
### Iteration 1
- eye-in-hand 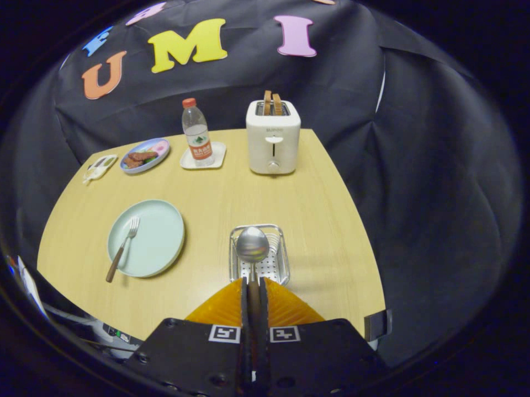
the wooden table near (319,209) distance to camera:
38.1 centimetres.
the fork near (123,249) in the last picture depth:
27.1 centimetres.

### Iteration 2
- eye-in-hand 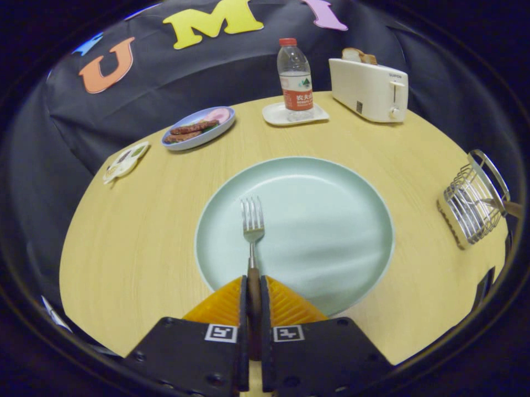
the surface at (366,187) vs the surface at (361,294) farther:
The surface at (366,187).
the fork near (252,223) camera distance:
20.4 centimetres.
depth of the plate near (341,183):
21.6 centimetres.
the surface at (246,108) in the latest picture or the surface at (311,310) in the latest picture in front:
The surface at (311,310) in the latest picture.
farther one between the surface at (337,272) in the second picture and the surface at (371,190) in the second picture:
The surface at (371,190) in the second picture.
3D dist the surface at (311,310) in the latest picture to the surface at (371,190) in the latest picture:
16.8 centimetres.
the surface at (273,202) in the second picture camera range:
22.2 centimetres.
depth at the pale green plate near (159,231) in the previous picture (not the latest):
33.6 centimetres.
